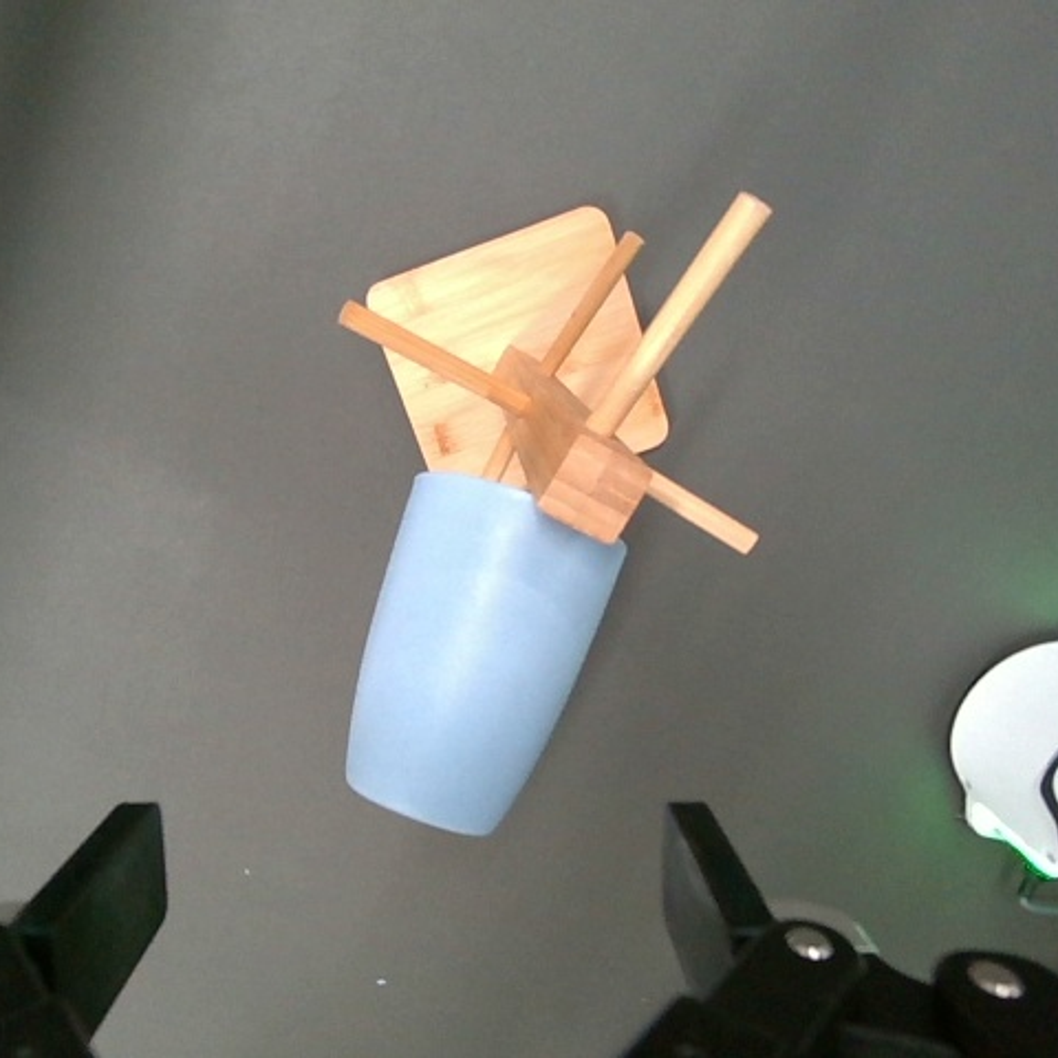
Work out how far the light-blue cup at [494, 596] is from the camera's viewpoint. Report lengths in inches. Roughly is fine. ~10 inches
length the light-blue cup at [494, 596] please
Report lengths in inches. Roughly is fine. ~4 inches
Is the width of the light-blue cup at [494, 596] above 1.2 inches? Yep
